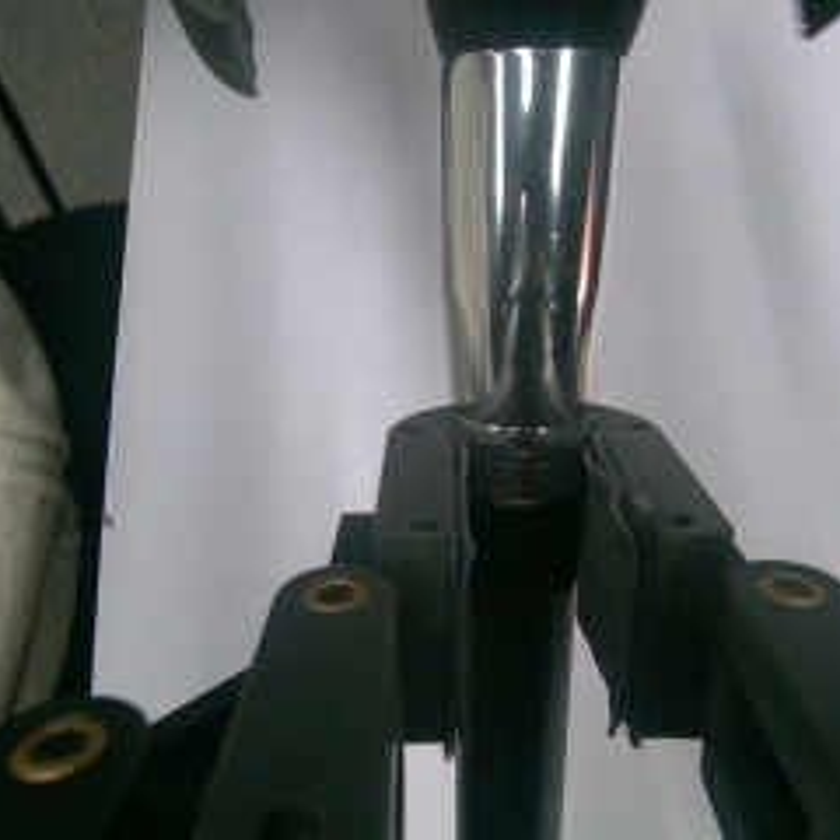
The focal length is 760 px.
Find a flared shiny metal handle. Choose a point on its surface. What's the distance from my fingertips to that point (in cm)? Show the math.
Where the fingertips would meet: pixel (510, 464), depth ≈ 11.2 cm
Flared shiny metal handle: pixel (526, 96), depth ≈ 7.9 cm
Forward = object depth - fingertip depth = 7.9 - 11.2 = -3.3 cm
Right of the fingertips ≈ -0.1 cm
Down from the fingertips ≈ -4.0 cm
Straight-line distance = sqrt(forward^2 + right^2 + down^2) = sqrt((-3.3)^2 + (-0.1)^2 + (-4.0)^2) = 5.2 cm
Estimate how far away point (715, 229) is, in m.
0.236
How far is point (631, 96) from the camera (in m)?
0.251
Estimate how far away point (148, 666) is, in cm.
19.8
